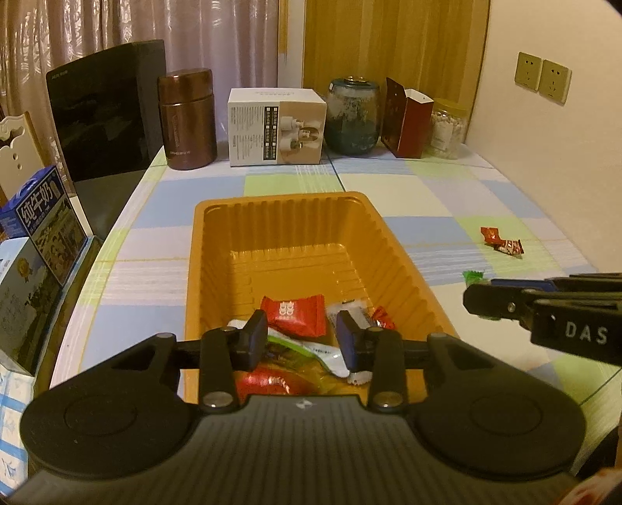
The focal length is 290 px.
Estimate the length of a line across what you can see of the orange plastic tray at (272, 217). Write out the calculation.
True size ≈ 21.9 cm
Edge pixels: (188, 265), (415, 265)
Apparent size = 415 - 188 = 227 px
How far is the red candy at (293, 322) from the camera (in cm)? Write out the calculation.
True size ≈ 3.5 cm
Edge pixels: (293, 299), (294, 335)
Apparent size = √((294 - 293)² + (335 - 299)²) = 36 px
Distance from the camera = focal length × true size / apparent size = 290 × 3.5 / 36 = 28.2 cm
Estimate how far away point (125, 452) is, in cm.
3.8
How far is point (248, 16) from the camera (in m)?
1.059
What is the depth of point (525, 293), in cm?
11.7
